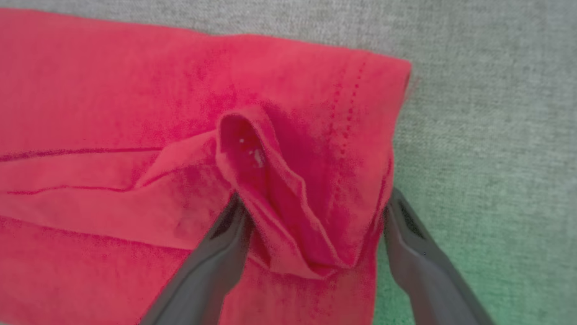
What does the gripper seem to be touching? Its fingers are at a bunched-up fold of red fabric.
Work out how far the surface at 528,78 is from the camera's viewpoint. Give it in meters. Tell me briefly. I'd say 0.089 metres.
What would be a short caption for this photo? Gripper over folded red fabric
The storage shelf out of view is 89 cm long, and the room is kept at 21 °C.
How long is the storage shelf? The storage shelf is 89 cm long.
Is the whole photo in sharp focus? No, the gripper's fingers look blurry, while the cloth's weave and stitching are clearer.
Give the 3D distance separating the garment at 68,94 and the surface at 284,110. Give it in meters. Tell me briefly. My estimate is 0.088 metres.
Which of the two, the garment at 68,94 or the surface at 284,110, is further from the camera? Tell me briefly. The garment at 68,94 is deeper.
